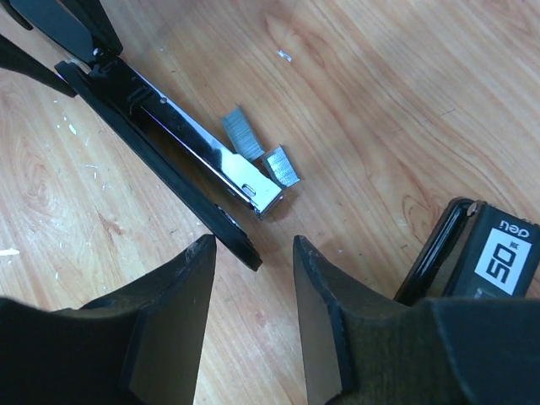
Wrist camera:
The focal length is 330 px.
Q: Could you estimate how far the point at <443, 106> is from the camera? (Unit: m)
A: 0.155
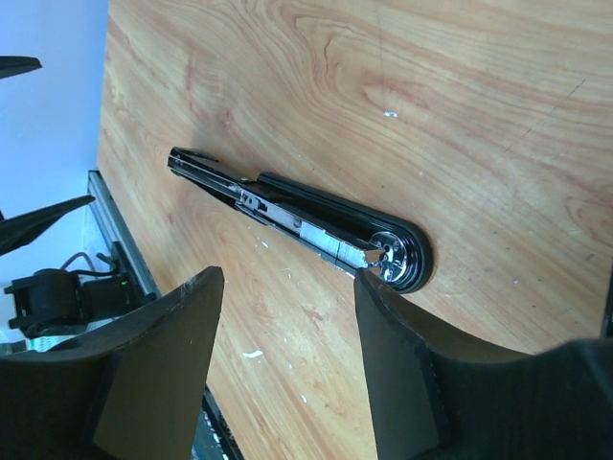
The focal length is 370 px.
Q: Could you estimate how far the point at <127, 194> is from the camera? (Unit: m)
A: 0.582
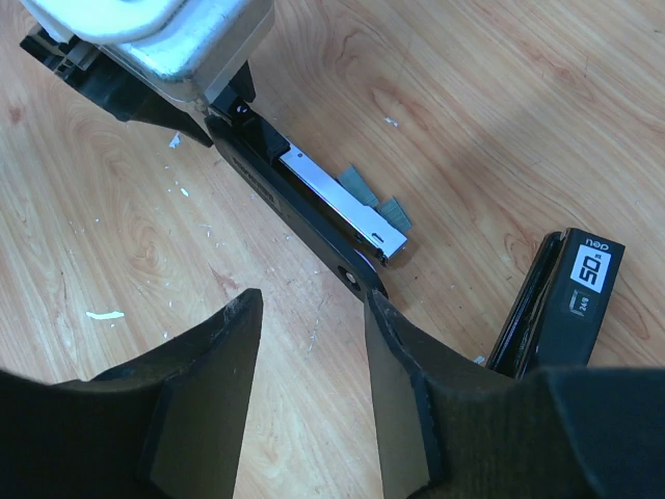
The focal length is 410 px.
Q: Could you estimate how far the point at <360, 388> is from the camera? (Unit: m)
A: 0.234
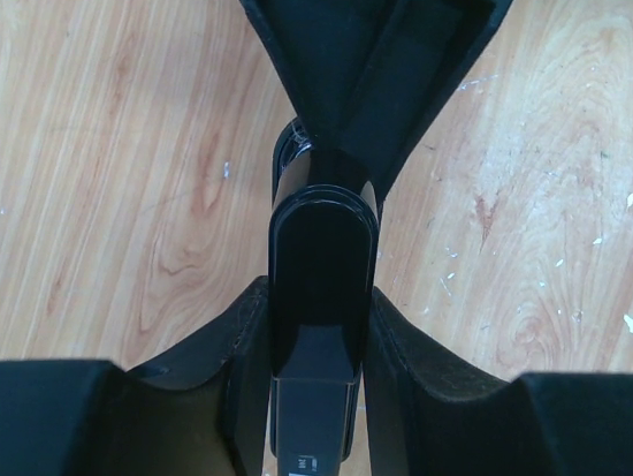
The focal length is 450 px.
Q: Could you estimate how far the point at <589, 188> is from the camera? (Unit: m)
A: 0.226
